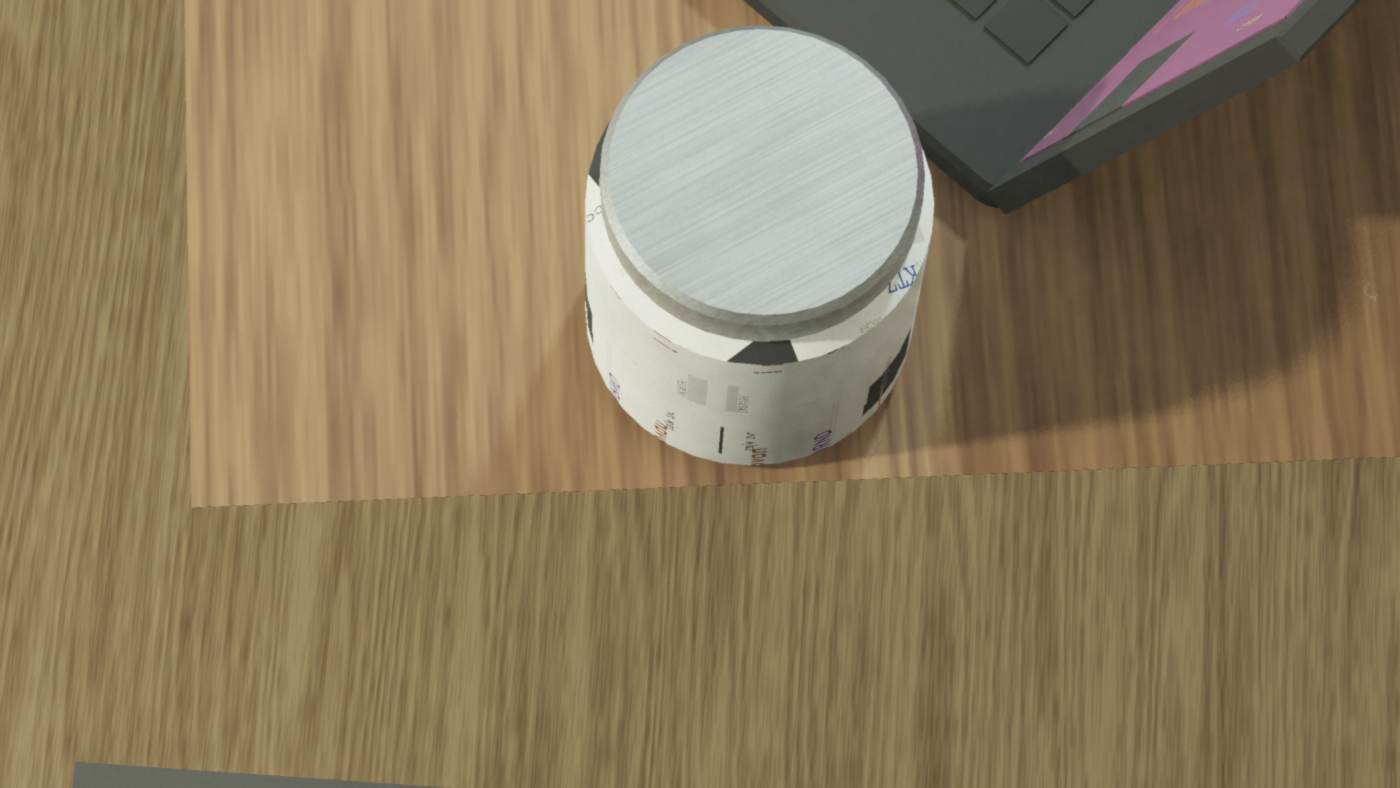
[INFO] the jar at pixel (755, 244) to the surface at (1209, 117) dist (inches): 7
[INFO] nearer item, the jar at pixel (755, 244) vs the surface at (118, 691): jar at pixel (755, 244)
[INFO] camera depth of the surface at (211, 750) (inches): 80
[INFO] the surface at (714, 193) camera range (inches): 42
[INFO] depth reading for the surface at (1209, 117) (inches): 47
